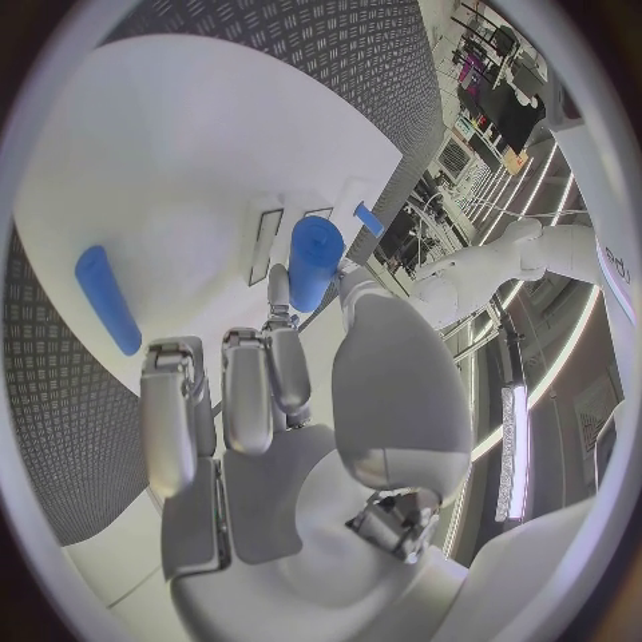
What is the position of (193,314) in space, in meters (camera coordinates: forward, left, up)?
(0.120, 0.093, 0.003)

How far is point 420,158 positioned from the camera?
0.331m

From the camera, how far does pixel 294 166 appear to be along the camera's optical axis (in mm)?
105

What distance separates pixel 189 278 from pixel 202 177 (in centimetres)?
5.3

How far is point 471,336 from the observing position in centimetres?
187.0

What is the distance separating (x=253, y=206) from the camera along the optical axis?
9.9 cm

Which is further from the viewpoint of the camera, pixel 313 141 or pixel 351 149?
pixel 351 149

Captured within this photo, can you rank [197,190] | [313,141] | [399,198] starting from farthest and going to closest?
[399,198]
[313,141]
[197,190]

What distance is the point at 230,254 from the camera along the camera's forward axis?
4.56 inches

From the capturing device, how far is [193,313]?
119mm

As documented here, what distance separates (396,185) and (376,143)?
0.225 meters

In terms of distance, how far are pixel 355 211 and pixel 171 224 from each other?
0.723 ft

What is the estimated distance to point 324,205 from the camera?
0.166 m

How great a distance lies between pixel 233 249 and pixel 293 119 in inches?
3.05

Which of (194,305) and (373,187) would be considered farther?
(373,187)

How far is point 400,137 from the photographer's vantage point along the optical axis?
19.4 centimetres

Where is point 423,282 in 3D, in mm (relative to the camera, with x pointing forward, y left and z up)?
(324, -219, 60)

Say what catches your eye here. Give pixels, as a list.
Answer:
- short blue plastic cylinder peg (316, 262)
- loose blue cylinder (107, 298)
